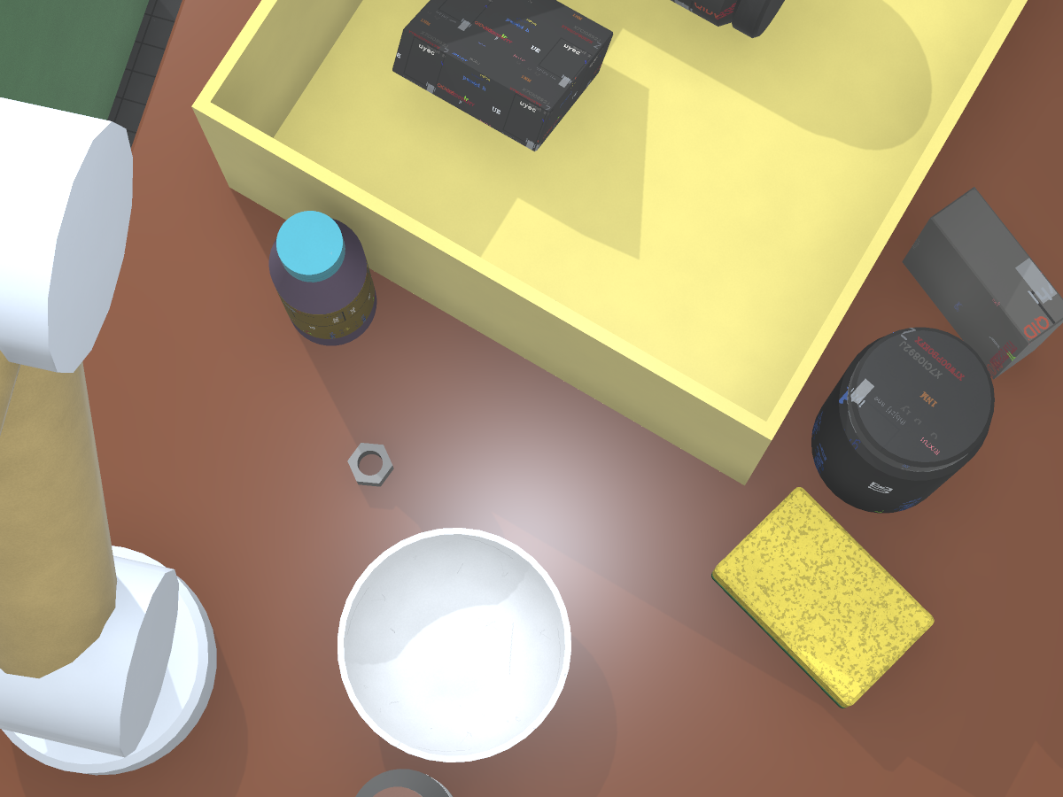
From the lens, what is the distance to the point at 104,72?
2011 millimetres

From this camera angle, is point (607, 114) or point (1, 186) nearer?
point (1, 186)

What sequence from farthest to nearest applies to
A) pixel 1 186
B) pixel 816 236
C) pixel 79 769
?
pixel 816 236 > pixel 79 769 > pixel 1 186

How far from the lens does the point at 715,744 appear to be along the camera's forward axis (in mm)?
1009

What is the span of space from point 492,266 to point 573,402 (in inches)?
5.16

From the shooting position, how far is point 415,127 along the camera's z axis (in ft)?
3.508

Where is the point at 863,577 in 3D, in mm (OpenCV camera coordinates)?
(158, 85, 1000)

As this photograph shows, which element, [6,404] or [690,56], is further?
[690,56]

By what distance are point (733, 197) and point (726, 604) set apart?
0.206 m

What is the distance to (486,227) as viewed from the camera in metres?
1.058

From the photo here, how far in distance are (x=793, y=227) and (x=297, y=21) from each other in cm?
26.6

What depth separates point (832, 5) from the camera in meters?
1.082

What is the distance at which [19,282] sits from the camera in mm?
625

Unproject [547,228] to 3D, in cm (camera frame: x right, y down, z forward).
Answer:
(0.8, -8.5, 105.8)

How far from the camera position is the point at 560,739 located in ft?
3.311

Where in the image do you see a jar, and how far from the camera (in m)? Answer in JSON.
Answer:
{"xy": [903, 420], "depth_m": 0.917}

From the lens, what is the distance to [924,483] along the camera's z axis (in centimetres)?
94.2

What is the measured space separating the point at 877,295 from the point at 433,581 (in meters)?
0.264

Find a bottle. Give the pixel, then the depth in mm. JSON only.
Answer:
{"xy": [322, 278], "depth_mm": 955}
